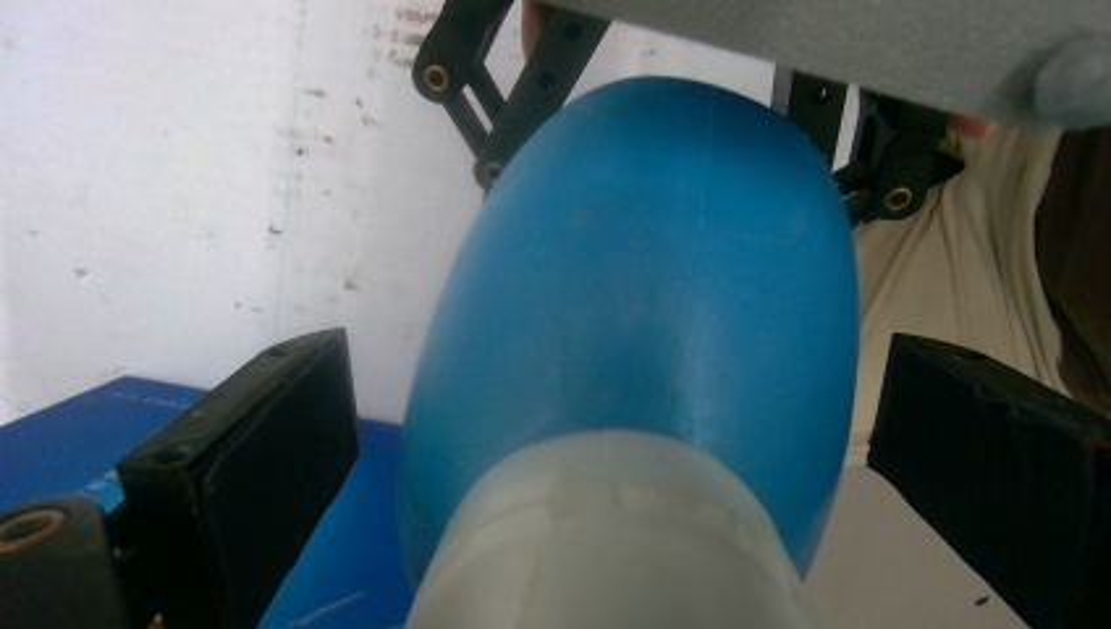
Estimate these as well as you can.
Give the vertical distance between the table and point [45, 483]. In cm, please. approx. 11.2 cm
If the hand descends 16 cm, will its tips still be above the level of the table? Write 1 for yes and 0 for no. 1
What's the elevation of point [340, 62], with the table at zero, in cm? approx. 0.0 cm
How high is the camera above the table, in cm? approx. 31.9 cm
